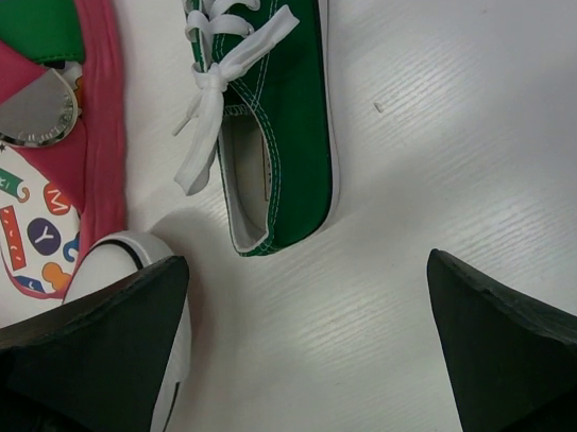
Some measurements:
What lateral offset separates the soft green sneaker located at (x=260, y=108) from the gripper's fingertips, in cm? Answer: From here, 2.6 cm to the left.
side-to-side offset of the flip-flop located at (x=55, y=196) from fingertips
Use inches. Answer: 6.7 in to the left, roughly.
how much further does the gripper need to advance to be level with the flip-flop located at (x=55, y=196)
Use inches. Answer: That'd be 4.1 in.
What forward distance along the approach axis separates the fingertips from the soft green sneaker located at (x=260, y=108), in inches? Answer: The soft green sneaker located at (x=260, y=108) is 4.1 in ahead.
